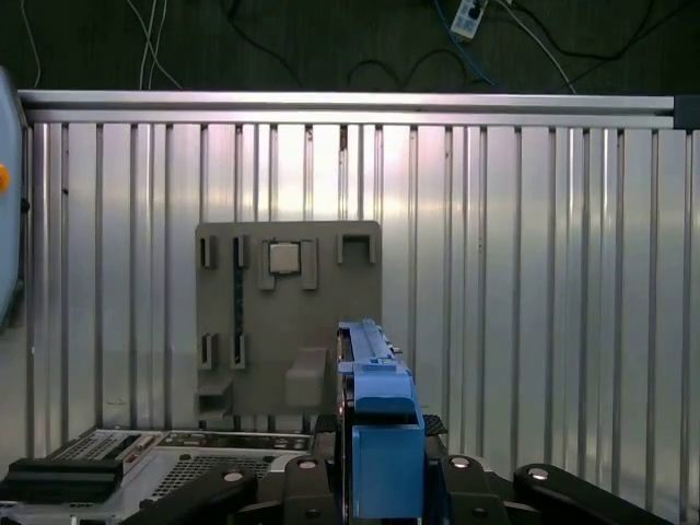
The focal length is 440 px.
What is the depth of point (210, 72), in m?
1.338
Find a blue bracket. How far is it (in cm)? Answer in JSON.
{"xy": [385, 436], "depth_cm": 12.4}
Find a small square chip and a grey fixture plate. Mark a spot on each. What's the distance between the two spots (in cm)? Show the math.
Small square chip: at (284, 259), depth ≈ 48.0 cm
Grey fixture plate: at (290, 316), depth ≈ 48.9 cm
Difference across the image ≈ 6.4 cm
Depth difference = 48.9 - 48.0 = 0.9 cm
Straight-line distance = √(difference across the image² + depth difference²) = √(6.4² + 0.9²) = 6.5 cm
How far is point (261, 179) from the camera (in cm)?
49.6
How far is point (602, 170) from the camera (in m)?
0.500
